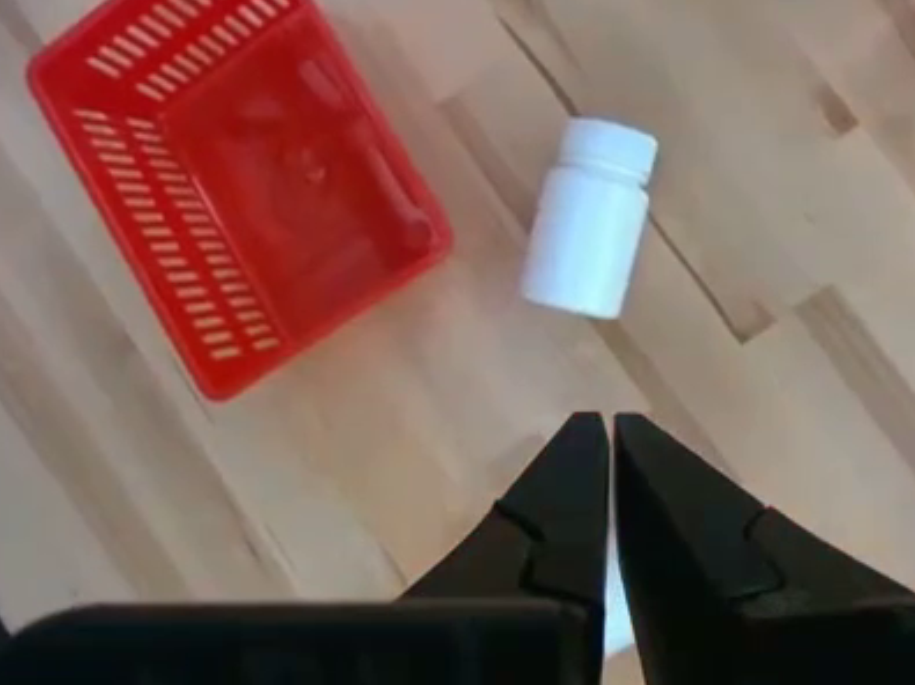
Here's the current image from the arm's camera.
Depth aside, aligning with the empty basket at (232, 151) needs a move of 0.154 metres to the left and 0.010 metres up.
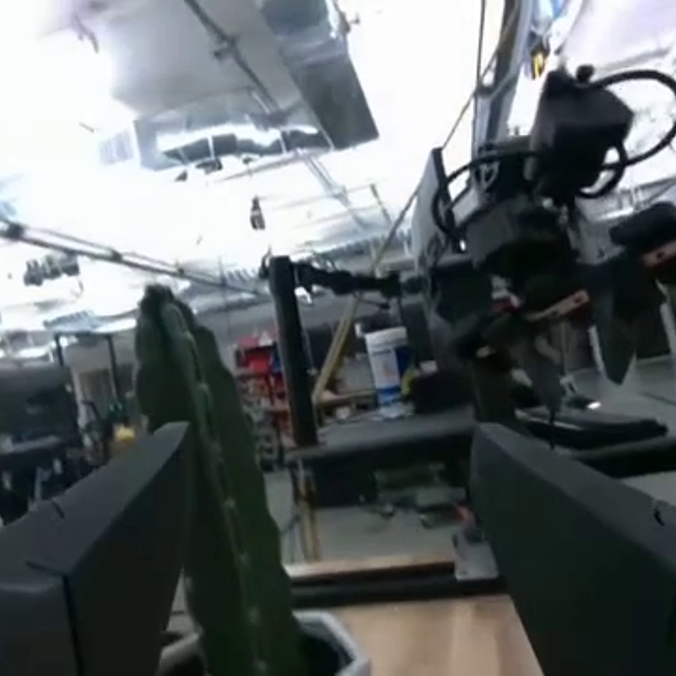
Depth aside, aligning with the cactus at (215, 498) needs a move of 0.047 metres to the left and 0.142 metres down.
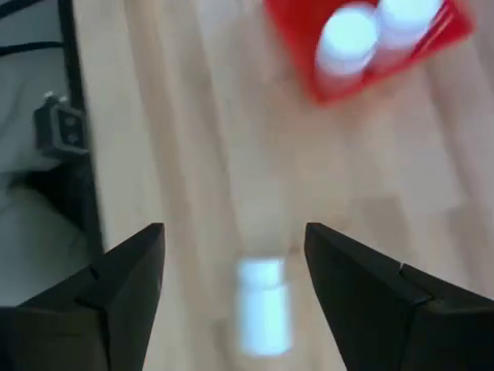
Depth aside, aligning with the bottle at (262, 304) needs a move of 0.030 metres to the right and 0.126 metres down.
